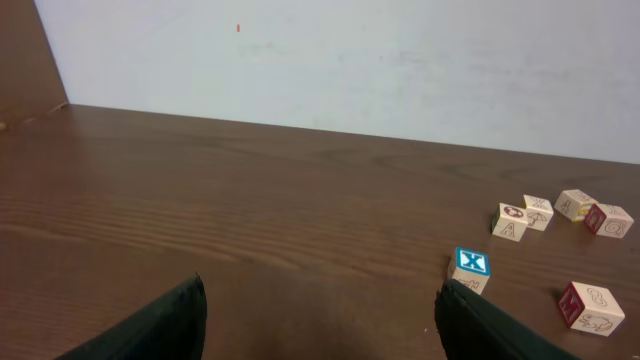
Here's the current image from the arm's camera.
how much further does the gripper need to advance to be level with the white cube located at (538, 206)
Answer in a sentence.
Projected onto the approach axis, the distance from the fingertips to the white cube located at (538, 206) comes to 0.27m.
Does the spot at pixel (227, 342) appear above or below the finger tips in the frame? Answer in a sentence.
The spot at pixel (227, 342) appears below the finger tips in the frame.
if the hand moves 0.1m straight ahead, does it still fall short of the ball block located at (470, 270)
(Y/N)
Y
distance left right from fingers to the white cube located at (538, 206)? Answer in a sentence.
To line the gripper up with the white cube located at (538, 206), it needs to move 0.26m to the right.
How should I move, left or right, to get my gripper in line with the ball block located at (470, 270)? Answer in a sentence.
Relative to the end effector, the ball block located at (470, 270) falls on the right.
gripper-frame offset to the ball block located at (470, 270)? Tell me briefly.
Go 0.13m to the right, 0.13m down and 0.16m forward.
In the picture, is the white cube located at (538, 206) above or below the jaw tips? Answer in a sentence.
The white cube located at (538, 206) appears above the jaw tips in the picture.
